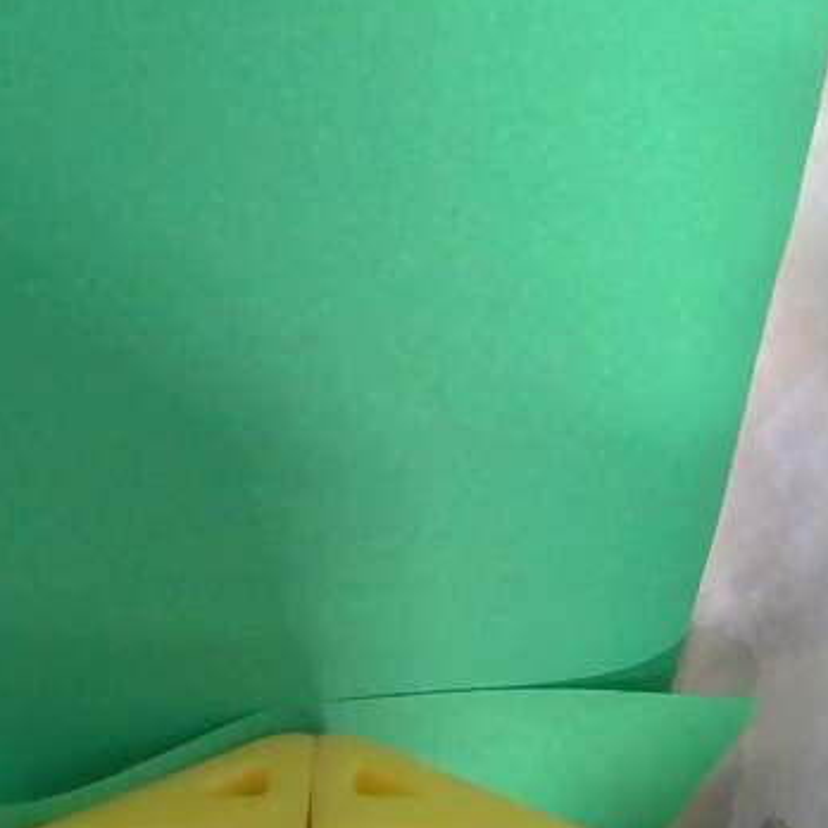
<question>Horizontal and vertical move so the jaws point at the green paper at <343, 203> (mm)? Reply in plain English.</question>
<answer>The lateral and vertical move bringing the gripper in line with the green paper at <343, 203> is 2 mm right and 55 mm up.</answer>
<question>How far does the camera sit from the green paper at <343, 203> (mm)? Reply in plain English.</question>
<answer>The green paper at <343, 203> appears at a camera distance of 78 mm.</answer>
